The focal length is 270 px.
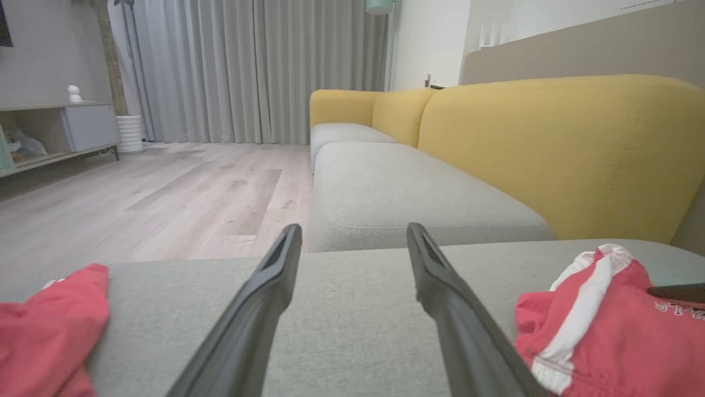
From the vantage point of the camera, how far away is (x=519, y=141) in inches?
31.99

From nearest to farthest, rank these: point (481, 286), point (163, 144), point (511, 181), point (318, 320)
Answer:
point (318, 320) < point (481, 286) < point (511, 181) < point (163, 144)

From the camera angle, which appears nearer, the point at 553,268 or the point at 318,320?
the point at 318,320

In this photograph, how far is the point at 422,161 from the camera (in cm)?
107.5

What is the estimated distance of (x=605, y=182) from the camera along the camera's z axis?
58.0 centimetres

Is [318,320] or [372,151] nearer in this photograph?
[318,320]

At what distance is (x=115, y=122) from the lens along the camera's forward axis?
7.231 feet

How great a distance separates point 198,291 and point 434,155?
1298 millimetres

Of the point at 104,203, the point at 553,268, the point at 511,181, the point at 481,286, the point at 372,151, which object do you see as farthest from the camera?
the point at 104,203

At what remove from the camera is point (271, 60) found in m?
3.136

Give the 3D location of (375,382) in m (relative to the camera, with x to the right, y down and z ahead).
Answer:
(0.017, 0.125, 0.194)

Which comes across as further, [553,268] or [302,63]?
[302,63]

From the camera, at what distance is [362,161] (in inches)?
38.15

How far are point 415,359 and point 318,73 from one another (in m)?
3.580

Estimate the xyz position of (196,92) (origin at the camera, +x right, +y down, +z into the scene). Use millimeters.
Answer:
(-1832, -1391, 3123)

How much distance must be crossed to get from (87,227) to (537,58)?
2.122 meters

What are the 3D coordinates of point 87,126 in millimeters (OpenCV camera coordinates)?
(-1981, -632, 1926)

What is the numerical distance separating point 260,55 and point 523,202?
3319 mm

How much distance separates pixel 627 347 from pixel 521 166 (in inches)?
29.45

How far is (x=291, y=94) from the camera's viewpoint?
10.825 ft

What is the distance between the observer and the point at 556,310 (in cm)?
19.8

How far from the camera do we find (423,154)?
1270mm

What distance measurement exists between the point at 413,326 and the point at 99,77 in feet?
11.743
